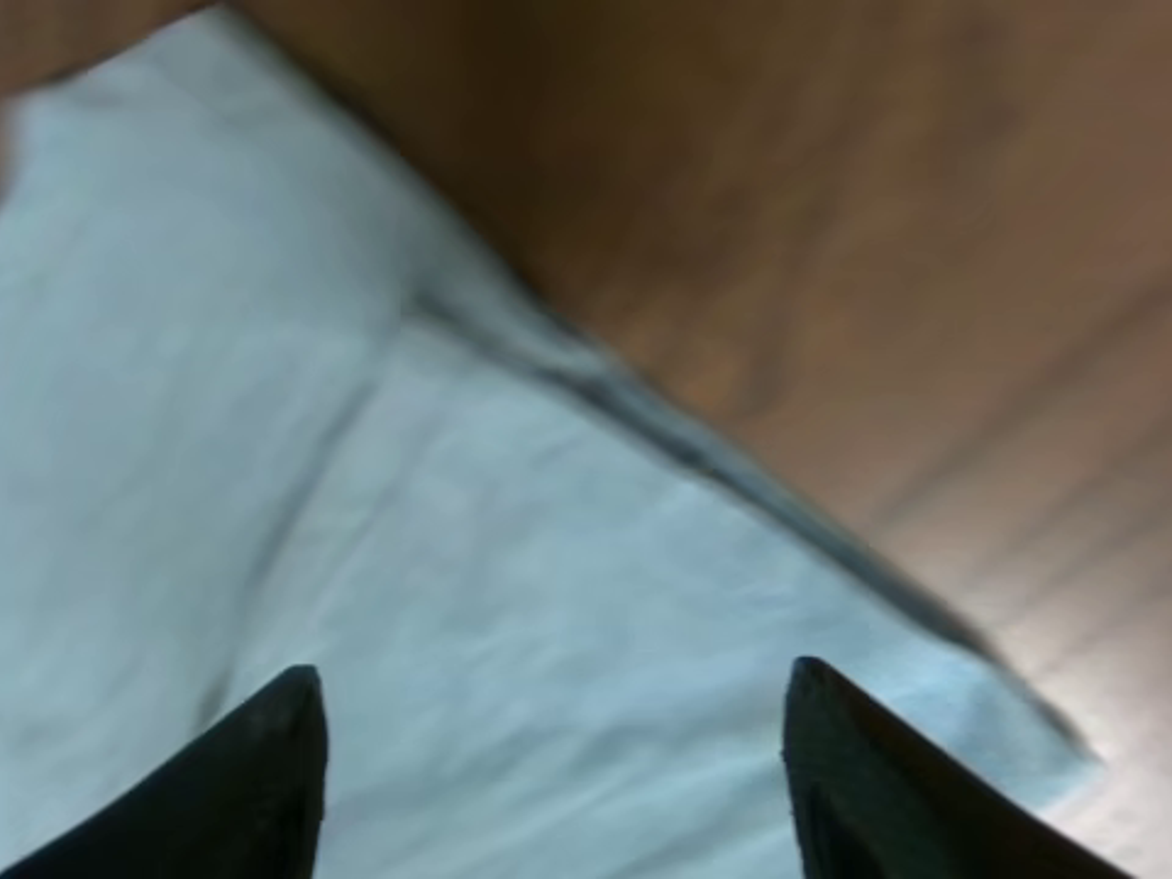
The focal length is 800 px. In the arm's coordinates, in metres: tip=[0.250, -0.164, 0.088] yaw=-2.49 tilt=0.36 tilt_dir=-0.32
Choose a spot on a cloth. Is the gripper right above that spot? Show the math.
Cloth: pixel (250, 452)
Where the gripper would land: (637, 525)
Gap right in the picture ~ -0.103 m
Gap up in the picture ~ 0.015 m
Picture right, in the arm's axes = (cos(yaw), sin(yaw)) = (cos(-2.49), sin(-2.49)) = (-0.795, -0.606)
Picture up, in the arm's axes = (-sin(yaw), cos(yaw)) = (0.606, -0.795)
Move = gap right * picture right + gap up * picture up = -0.103 * (-0.795, -0.606) + 0.015 * (0.606, -0.795) = (0.091, 0.050) m
Goal = tip + move = (0.250, -0.164) + (0.091, 0.050) = (0.341, -0.114) m
Distance to move = sqrt(0.091**2 + 0.050**2) = 0.104 m
Lined up (within 0.02 m)? 0.104 >= 0.02, so no
